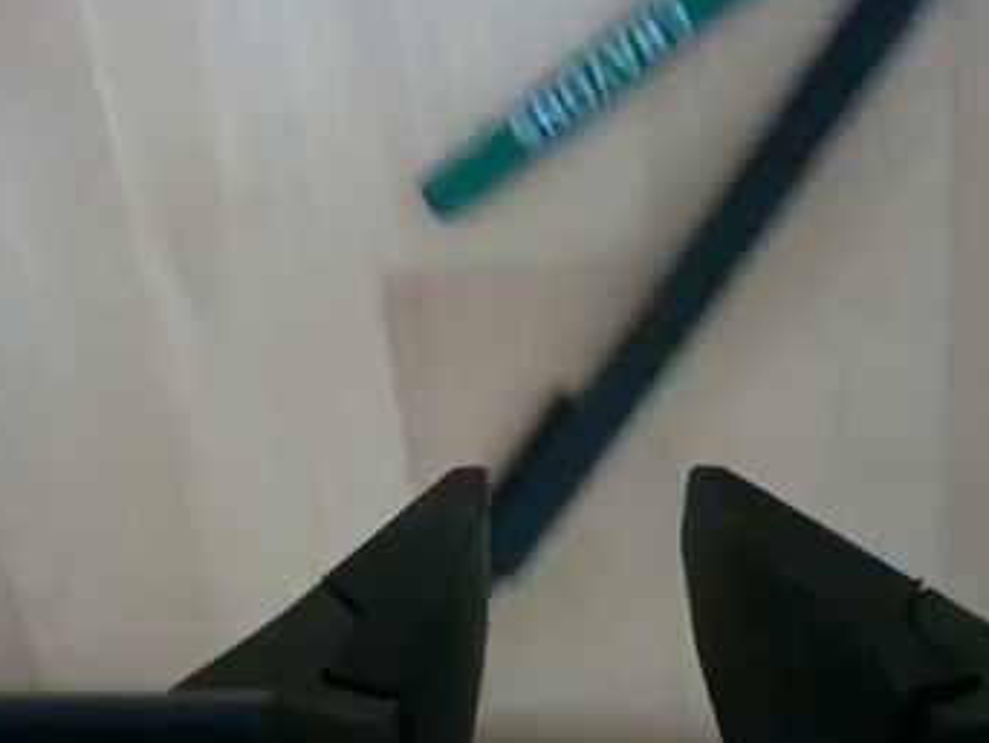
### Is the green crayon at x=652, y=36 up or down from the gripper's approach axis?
Up.

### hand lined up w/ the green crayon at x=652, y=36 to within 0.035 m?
No

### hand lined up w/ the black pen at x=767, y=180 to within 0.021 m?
No

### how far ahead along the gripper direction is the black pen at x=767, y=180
Approx. 54 mm.

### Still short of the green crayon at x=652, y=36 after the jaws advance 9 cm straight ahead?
No

